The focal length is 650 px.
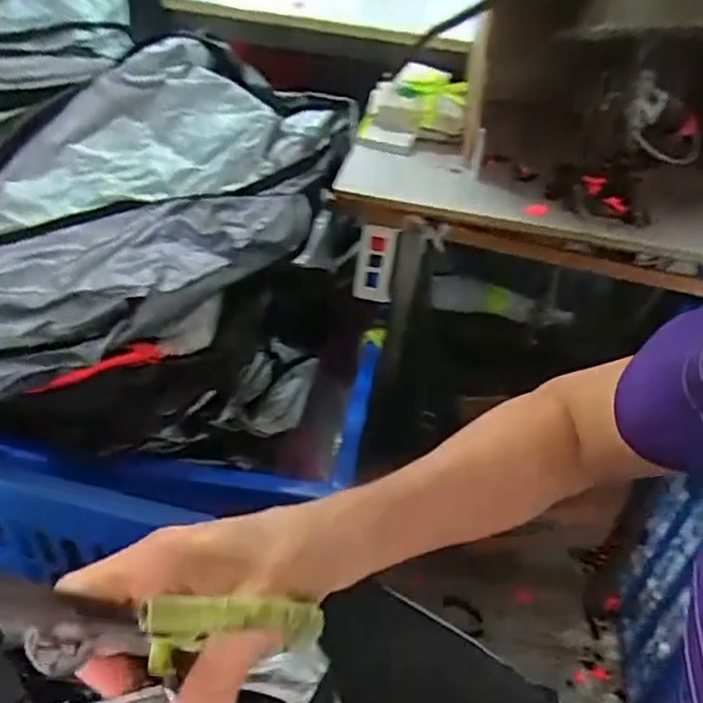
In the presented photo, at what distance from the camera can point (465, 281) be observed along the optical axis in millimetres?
1106

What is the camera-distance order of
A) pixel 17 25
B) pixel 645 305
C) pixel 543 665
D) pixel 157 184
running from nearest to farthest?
1. pixel 157 184
2. pixel 17 25
3. pixel 543 665
4. pixel 645 305

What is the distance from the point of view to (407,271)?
873 millimetres

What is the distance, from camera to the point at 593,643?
3.471ft

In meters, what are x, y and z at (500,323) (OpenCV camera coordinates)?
(0.270, -0.051, 1.175)

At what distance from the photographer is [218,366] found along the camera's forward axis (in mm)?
680

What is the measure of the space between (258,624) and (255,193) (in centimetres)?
36.6

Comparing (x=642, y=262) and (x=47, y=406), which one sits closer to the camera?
(x=47, y=406)

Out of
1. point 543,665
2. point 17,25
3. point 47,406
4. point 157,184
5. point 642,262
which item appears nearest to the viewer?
point 157,184

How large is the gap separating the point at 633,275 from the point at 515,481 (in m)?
0.499

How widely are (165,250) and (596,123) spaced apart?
25.91 inches

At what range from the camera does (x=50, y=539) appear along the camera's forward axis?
0.657 m

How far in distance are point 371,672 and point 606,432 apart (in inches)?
11.82

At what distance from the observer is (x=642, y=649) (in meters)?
1.018

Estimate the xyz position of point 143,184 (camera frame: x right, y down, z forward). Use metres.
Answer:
(-0.183, -0.146, 0.569)

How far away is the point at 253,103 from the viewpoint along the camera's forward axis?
1.821 ft

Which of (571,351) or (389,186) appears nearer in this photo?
(389,186)

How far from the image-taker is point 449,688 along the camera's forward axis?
0.534m

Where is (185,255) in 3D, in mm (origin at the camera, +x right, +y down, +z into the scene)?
(-145, -84, 566)

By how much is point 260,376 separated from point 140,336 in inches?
6.69

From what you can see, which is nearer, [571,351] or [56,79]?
[56,79]

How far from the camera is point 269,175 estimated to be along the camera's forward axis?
1.693 feet

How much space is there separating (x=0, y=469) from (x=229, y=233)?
321 millimetres
